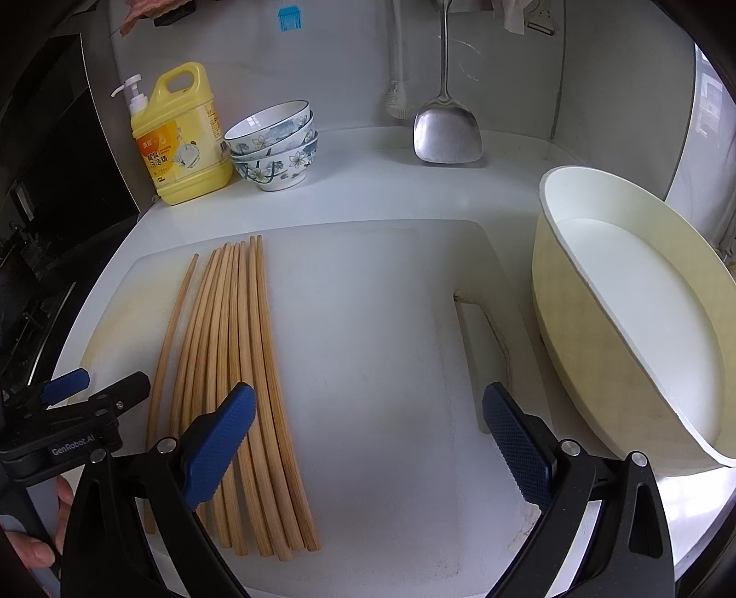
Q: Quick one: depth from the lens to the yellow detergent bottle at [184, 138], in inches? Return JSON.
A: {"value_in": 10.9}
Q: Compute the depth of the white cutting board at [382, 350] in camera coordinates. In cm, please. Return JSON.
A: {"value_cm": 16.3}
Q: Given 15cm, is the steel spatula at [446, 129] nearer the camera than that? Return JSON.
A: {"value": false}
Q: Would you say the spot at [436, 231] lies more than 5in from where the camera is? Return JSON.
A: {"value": true}
